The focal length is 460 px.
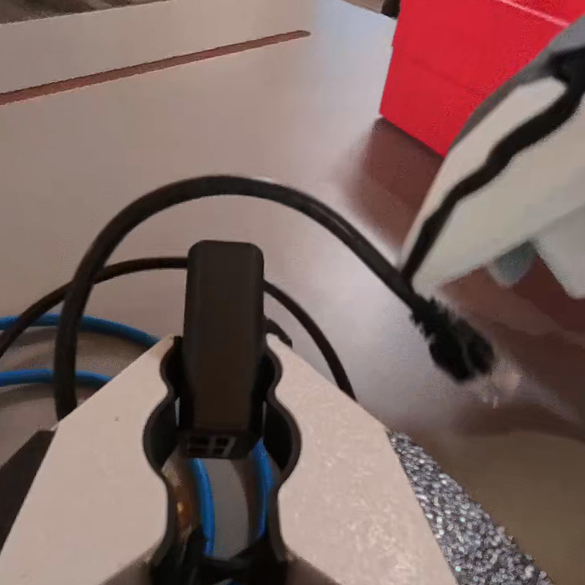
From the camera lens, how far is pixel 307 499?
0.074m

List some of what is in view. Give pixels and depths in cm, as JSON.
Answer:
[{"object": "red bin", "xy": [493, 31], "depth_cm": 37.3}, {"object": "beige table", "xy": [26, 144], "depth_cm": 34.4}, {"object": "small black switch", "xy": [224, 312], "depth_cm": 11.6}]

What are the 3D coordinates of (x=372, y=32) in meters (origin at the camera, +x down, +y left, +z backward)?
(-0.306, -0.084, -0.680)

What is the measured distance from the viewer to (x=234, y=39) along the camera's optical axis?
1.914ft

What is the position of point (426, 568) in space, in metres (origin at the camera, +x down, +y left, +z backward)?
(0.041, -0.019, -0.065)

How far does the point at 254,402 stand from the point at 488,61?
13.83 inches

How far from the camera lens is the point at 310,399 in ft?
0.332

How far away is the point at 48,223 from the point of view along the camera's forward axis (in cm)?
27.9

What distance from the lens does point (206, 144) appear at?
0.390 metres

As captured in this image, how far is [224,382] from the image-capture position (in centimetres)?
10.7

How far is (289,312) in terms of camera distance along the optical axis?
0.261 metres

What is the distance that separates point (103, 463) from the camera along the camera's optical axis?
0.247 feet
